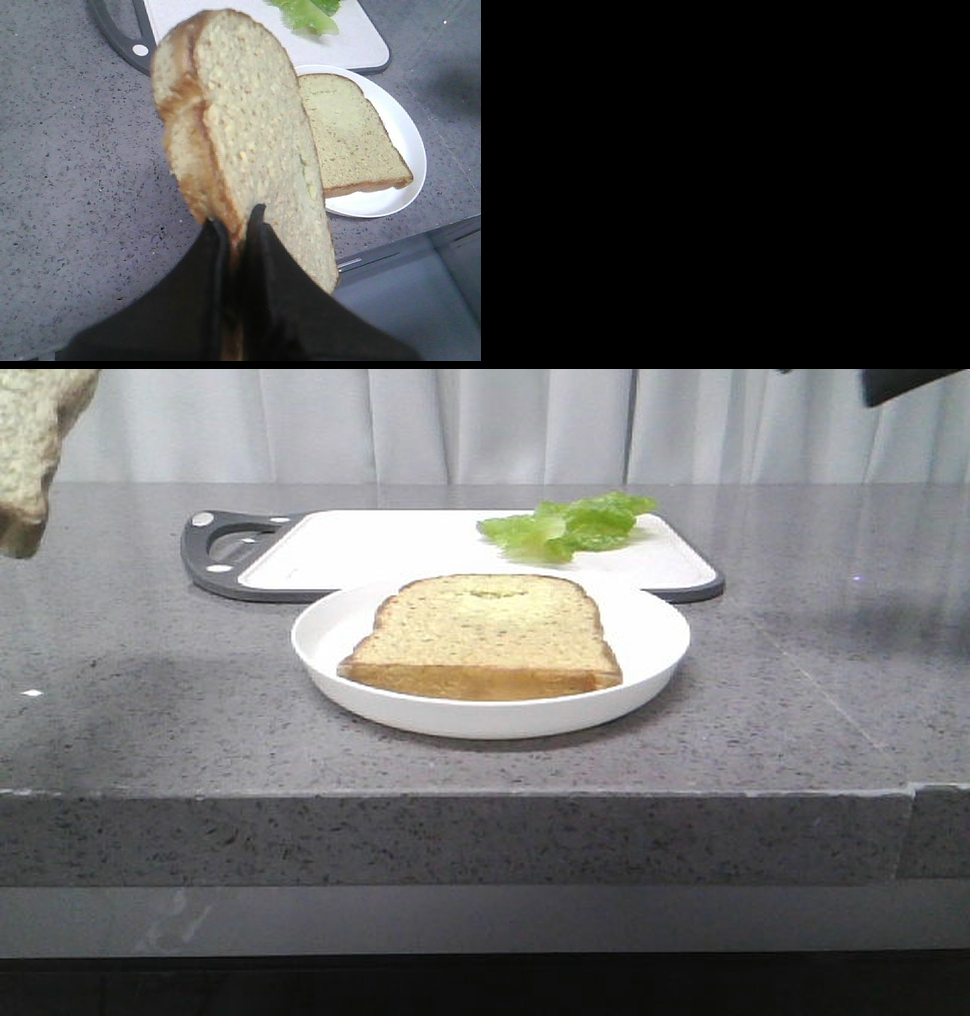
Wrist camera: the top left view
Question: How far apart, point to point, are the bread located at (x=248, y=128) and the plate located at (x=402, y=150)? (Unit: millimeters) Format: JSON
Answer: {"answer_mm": 315}

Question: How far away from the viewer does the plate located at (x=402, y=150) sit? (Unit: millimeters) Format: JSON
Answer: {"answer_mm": 399}

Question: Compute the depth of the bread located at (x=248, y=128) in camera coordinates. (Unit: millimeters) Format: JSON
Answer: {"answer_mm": 135}

